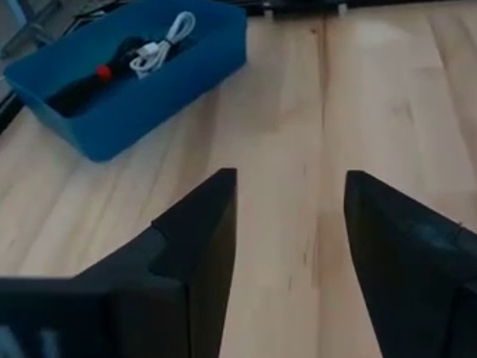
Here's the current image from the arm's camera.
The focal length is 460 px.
How much more forward travel do the fingers need to be level with the blue bin at pixel column 139, row 100? Use a full sentence.
Measured along the approach axis, the fingertips are short of the blue bin at pixel column 139, row 100 by 36 centimeters.
How far to the side of the end effector does the blue bin at pixel column 139, row 100 lie? Use a full sentence.
Compared with the fingertips, the blue bin at pixel column 139, row 100 sits off to the side by 14 centimeters left.
